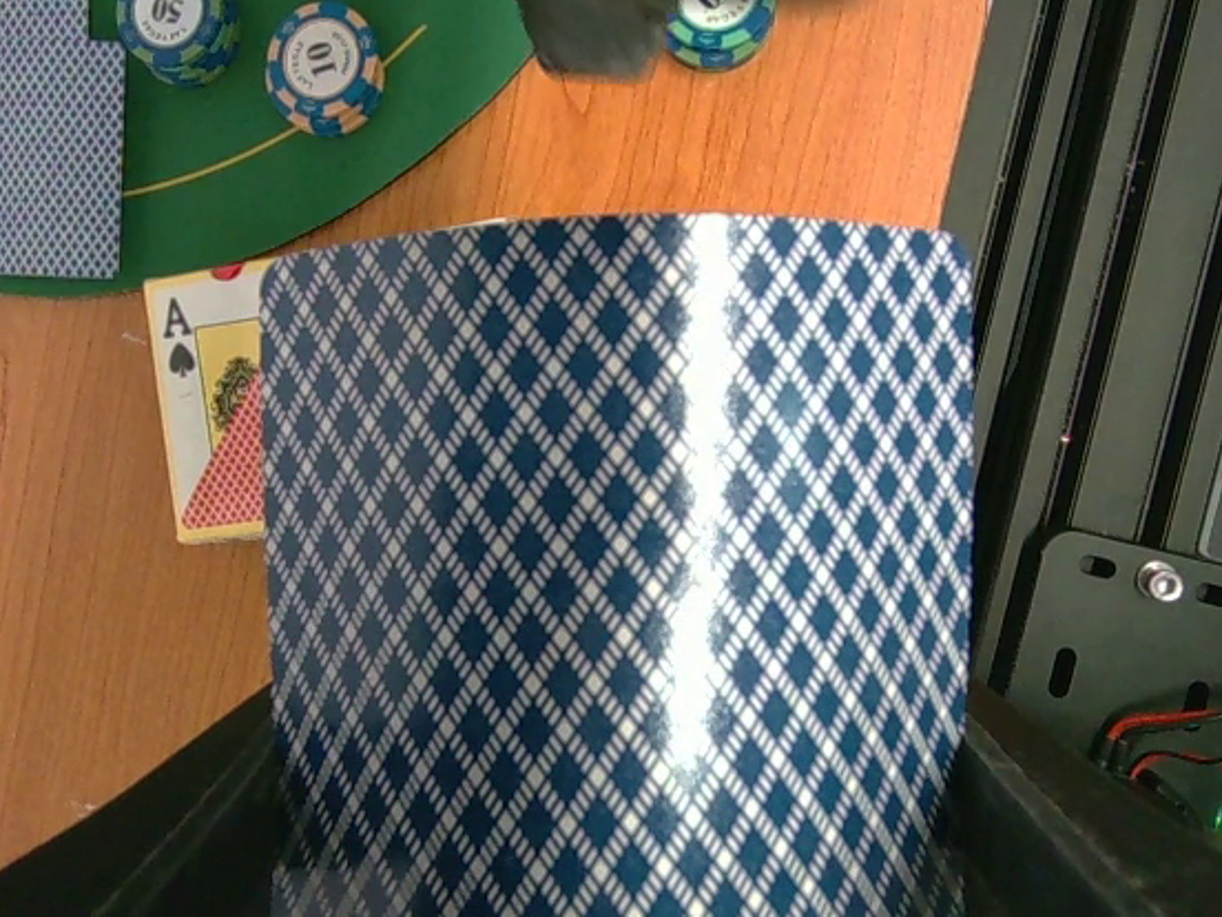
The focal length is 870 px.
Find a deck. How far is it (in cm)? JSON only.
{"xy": [620, 563], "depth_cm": 5.9}
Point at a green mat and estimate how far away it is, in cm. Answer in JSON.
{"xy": [233, 153], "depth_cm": 31.3}
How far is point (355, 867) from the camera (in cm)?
6.5
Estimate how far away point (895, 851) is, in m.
0.067
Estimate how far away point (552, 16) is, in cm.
11.4
